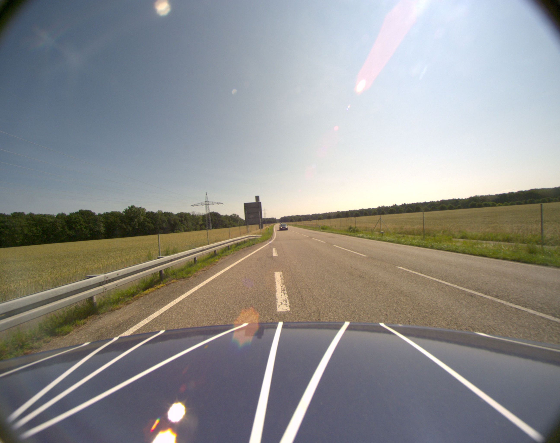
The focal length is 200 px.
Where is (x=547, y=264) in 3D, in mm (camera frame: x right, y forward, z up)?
(9400, 6948, -1440)

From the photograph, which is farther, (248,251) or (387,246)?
(387,246)

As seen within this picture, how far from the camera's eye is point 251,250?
1237 cm

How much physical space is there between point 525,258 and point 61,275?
22.3 m

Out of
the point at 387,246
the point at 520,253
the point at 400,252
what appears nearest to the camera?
the point at 520,253

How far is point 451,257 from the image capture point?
8.85m

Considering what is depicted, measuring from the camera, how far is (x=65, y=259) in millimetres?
21774

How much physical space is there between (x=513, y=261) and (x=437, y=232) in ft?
38.9

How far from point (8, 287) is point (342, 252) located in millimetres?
16886

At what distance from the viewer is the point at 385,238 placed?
1583 cm

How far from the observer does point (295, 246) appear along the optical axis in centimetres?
1557

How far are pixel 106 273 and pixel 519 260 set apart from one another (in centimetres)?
2030

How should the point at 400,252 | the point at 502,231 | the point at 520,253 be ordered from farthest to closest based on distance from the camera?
the point at 502,231, the point at 400,252, the point at 520,253

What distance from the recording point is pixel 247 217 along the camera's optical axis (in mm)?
29236

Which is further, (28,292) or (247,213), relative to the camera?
(247,213)

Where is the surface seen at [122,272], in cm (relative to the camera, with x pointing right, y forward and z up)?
(-1048, 1298, -321)

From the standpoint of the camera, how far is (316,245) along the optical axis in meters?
15.5

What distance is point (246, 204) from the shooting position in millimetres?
29689

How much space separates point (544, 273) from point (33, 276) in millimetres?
24620

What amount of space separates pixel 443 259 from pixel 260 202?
23812mm

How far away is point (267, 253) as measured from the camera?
10.8 m

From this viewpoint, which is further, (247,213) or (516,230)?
(247,213)

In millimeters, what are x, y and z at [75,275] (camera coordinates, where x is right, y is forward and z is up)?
(-10833, 10349, -2740)
